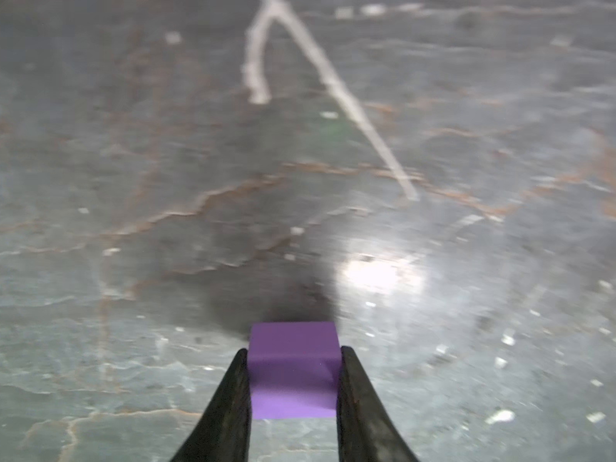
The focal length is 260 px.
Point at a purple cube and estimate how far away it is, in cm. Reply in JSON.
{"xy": [295, 358], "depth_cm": 8.2}
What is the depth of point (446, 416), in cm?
12.8
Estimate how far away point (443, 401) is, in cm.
12.4
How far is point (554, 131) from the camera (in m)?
0.078
